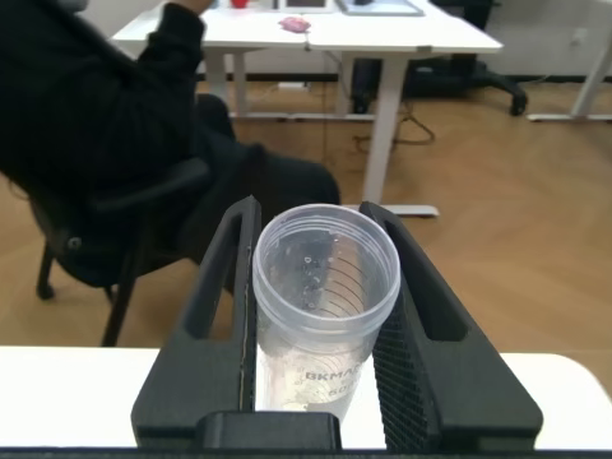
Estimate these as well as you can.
Work out how far the surface at x=541, y=395 is from the camera's viewpoint. Round it.
37 cm
i need the depth for the surface at x=121, y=313
Round it.
84 cm
What distance is the surface at x=491, y=45 from the camera at? Round it.
129 cm
The surface at x=287, y=163 closer than 41 cm to the lens? Write 1 for yes and 0 for no.
0
please estimate depth for the surface at x=42, y=161
Round it.
62 cm
Distance of the surface at x=42, y=161 relative to the surface at x=491, y=45? Round it.
126 cm
